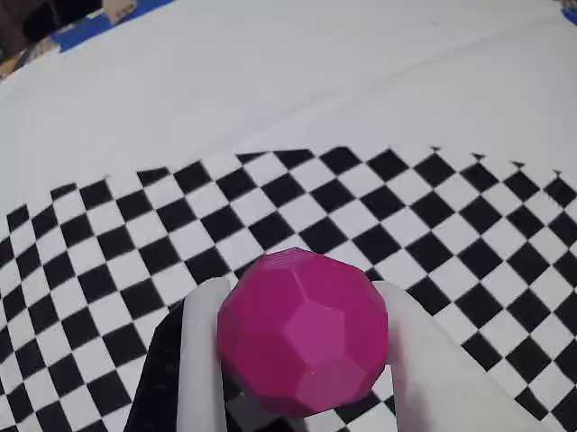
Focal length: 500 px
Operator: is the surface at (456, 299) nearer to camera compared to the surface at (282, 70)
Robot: yes
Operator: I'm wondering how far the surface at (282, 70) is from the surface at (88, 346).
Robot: 234 mm
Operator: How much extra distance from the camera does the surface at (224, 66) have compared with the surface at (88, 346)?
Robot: 135 mm
